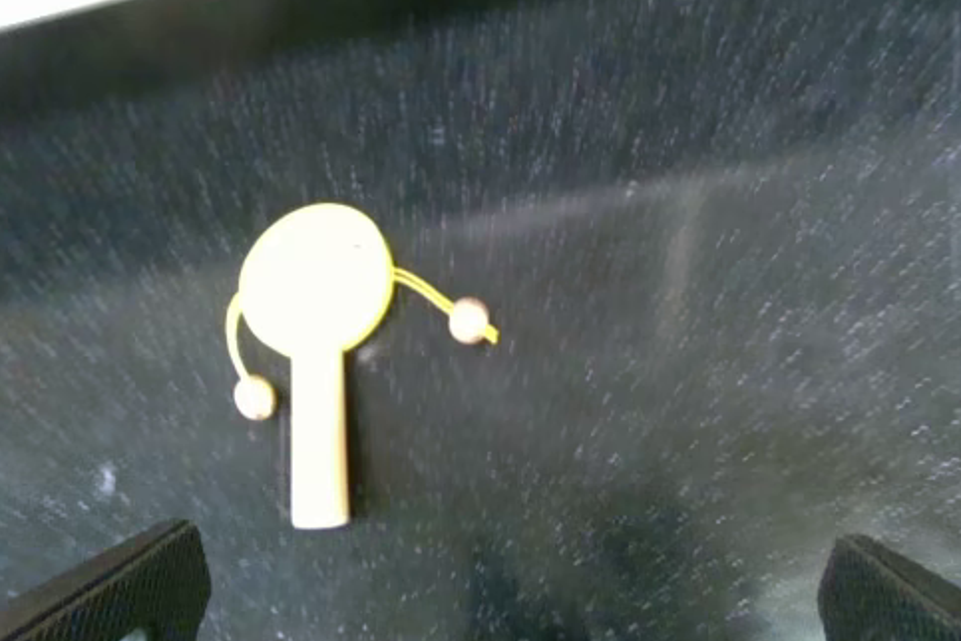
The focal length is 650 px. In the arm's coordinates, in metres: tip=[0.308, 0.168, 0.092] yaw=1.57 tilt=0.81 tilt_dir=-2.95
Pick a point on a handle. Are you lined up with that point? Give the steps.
Handle: at (321, 472)
Where the gripper would land if it went straight down: (574, 538)
Gap right in the image ≈ -0.068 m
Gap up in the image ≈ 0.016 m
Image right, in the arm's axes = (cos(yaw), sin(yaw)) = (cos(1.57), sin(1.57)) = (0.001, 1.000)
Image up, in the arm's axes = (-sin(yaw), cos(yaw)) = (-1.000, 0.001)
Move = gap right × image right + gap up × image up = -0.068 × (0.001, 1.000) + 0.016 × (-1.000, 0.001) = (-0.016, -0.068) m
Goal = tip + move = (0.308, 0.168) + (-0.016, -0.068) = (0.292, 0.100) m
Distance to move = √((-0.016)² + (-0.068)²) = 0.070 m
Lined up (within 0.02 m)? 0.070 ≥ 0.02, so no
